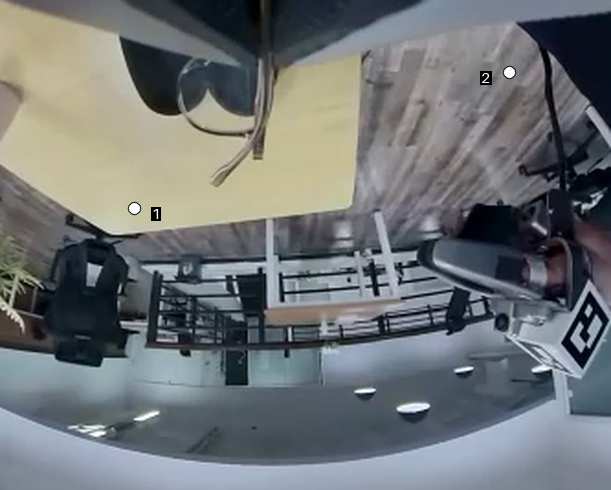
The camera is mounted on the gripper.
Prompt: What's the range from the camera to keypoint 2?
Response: 42.2 in

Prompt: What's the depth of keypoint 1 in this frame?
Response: 19.9 in

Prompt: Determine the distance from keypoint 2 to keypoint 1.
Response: 65.9 in

